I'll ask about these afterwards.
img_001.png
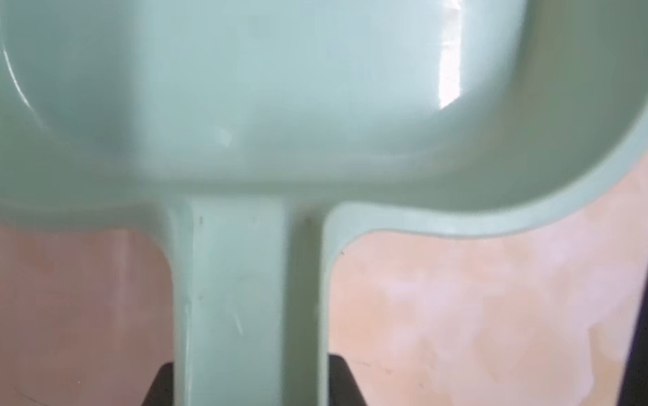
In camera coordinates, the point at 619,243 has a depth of 5 inches.
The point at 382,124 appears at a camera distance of 4 inches.
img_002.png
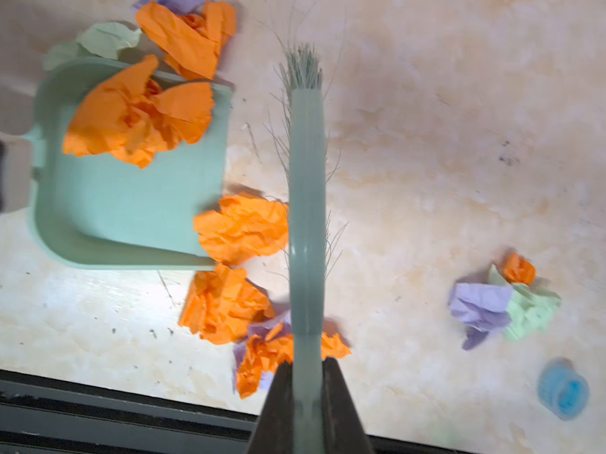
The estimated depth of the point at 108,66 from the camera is 8 inches.
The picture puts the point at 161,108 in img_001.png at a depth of 4 inches.
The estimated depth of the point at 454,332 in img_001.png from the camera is 5 inches.
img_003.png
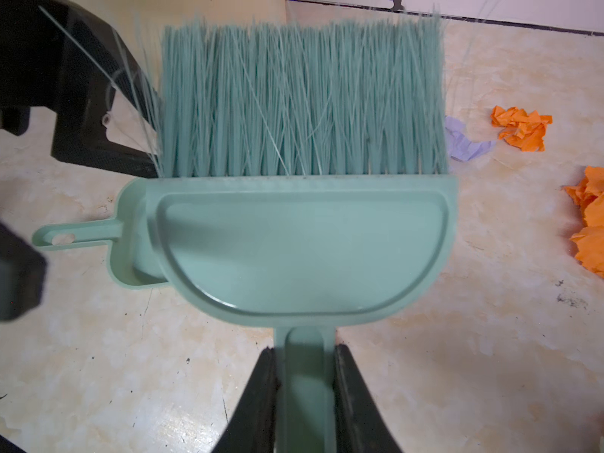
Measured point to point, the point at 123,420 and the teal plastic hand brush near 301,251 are 11 inches apart.
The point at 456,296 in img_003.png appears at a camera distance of 10 inches.
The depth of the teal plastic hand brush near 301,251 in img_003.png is 4 inches.
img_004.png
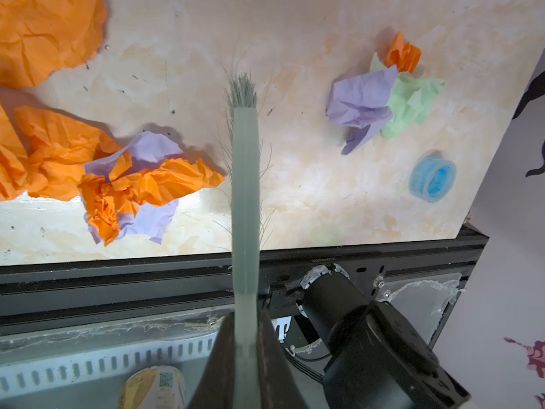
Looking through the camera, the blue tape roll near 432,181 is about 12 inches away.
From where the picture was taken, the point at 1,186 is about 5 inches away.
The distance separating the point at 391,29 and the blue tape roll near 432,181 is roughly 6 inches.
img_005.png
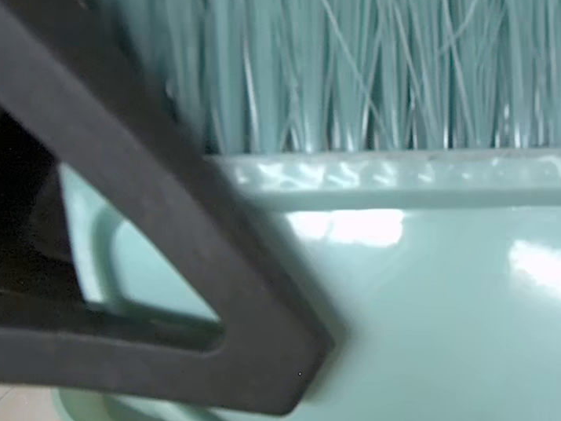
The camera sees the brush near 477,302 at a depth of 3 inches.
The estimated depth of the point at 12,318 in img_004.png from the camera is 7 inches.
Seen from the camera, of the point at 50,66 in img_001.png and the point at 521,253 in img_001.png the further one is the point at 521,253 in img_001.png.
